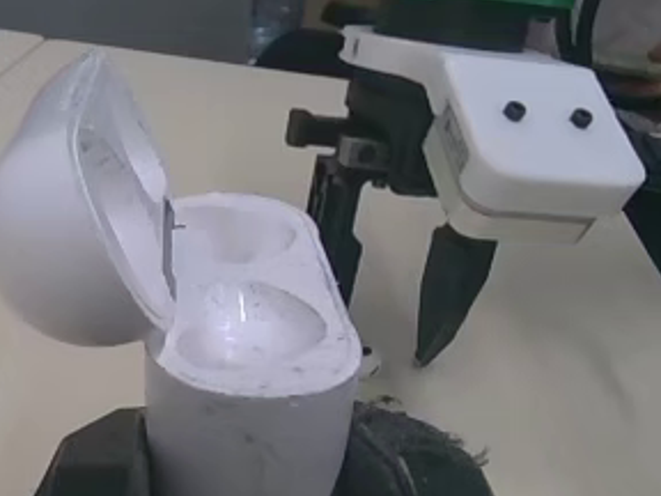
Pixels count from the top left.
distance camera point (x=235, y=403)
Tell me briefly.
7.5 cm.
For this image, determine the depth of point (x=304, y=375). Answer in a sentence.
It's about 7.9 cm away.
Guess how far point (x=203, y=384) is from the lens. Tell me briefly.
Maybe 7.6 cm.
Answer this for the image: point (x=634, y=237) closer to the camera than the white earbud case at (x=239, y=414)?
no
